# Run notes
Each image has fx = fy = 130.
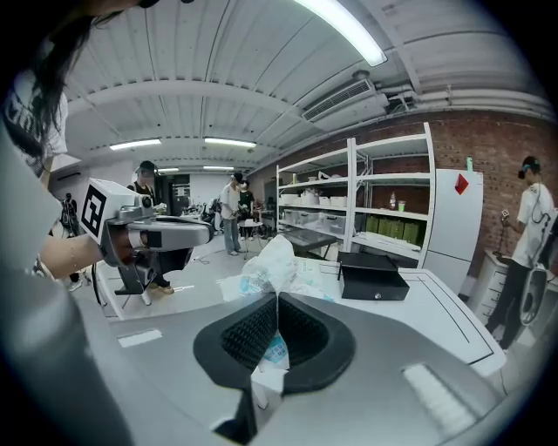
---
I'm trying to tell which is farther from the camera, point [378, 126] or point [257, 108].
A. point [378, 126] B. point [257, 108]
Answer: B. point [257, 108]
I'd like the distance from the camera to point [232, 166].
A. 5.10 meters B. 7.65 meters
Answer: A. 5.10 meters
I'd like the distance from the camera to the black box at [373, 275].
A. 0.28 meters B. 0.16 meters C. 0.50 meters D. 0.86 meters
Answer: C. 0.50 meters
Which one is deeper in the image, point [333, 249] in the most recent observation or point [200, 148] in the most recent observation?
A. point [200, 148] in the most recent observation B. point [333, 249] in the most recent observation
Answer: A. point [200, 148] in the most recent observation
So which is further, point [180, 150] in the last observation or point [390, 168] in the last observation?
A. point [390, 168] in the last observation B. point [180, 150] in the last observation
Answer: B. point [180, 150] in the last observation
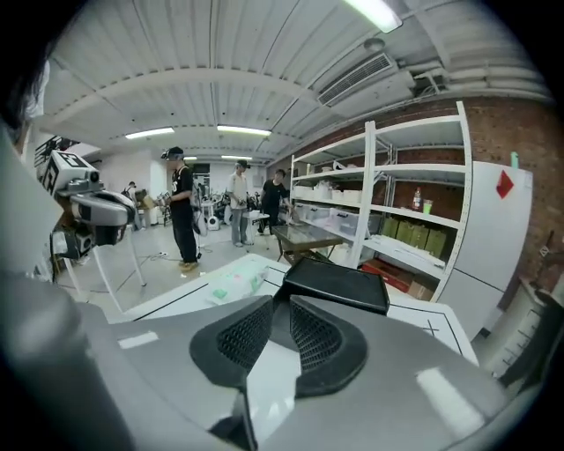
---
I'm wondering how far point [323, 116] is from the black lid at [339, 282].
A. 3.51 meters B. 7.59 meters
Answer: A. 3.51 meters
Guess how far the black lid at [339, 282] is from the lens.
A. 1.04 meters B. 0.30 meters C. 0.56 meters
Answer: B. 0.30 meters
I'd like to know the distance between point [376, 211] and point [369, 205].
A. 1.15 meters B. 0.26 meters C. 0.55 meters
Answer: C. 0.55 meters
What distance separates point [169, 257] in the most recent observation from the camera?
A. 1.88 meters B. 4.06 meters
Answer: A. 1.88 meters
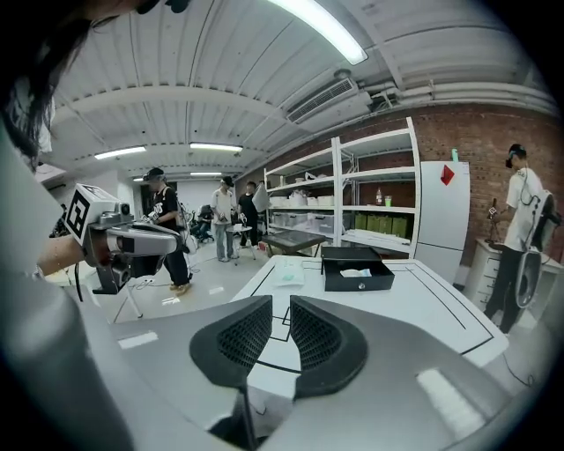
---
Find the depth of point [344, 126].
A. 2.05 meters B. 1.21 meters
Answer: A. 2.05 meters
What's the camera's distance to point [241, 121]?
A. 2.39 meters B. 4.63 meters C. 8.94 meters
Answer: A. 2.39 meters
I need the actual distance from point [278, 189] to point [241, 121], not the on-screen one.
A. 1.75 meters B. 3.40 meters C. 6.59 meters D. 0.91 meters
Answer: A. 1.75 meters
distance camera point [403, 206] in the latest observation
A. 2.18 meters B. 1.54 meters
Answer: B. 1.54 meters
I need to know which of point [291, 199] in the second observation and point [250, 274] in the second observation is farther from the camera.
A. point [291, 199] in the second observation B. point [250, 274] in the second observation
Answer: A. point [291, 199] in the second observation
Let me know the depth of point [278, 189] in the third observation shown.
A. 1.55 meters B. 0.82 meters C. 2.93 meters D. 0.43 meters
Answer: C. 2.93 meters
